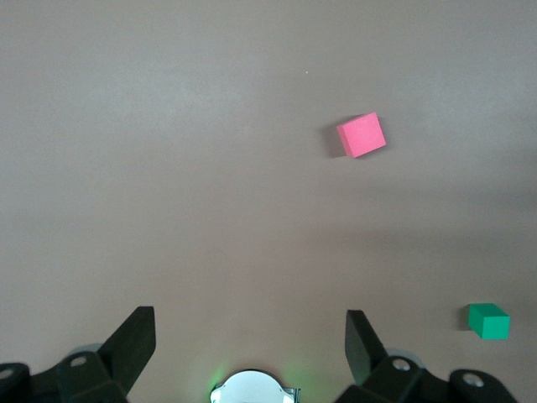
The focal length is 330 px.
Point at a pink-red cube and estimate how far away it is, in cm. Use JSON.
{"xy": [361, 135], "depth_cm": 55.6}
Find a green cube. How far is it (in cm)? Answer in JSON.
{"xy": [488, 321], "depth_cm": 63.1}
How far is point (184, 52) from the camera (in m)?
0.59
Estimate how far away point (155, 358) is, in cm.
72.7
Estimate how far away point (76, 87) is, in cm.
61.1
